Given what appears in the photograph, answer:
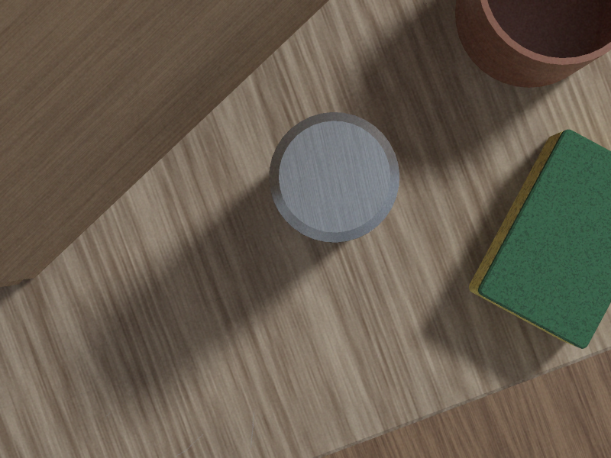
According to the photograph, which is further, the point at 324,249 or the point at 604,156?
the point at 324,249

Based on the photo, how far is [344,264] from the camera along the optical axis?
0.604m

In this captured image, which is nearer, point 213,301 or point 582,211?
point 582,211

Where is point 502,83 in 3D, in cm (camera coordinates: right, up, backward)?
(10.2, 7.5, -60.4)

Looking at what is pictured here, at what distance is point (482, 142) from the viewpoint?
604 mm

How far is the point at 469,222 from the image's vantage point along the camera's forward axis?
1.981 ft

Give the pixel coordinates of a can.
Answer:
(334, 177)

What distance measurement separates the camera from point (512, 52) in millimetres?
532

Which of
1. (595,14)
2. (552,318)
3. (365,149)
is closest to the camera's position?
(365,149)

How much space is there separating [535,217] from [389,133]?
0.294 feet

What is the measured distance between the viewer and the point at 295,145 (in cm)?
47.0

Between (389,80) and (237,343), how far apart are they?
15.7 cm

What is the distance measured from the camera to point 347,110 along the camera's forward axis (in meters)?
0.604

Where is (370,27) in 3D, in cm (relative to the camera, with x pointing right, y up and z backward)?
(3.3, 10.5, -60.5)

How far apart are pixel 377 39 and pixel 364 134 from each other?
0.148 m

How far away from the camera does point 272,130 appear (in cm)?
60.4

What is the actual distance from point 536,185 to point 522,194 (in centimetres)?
2.4

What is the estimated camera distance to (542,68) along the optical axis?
0.540 meters
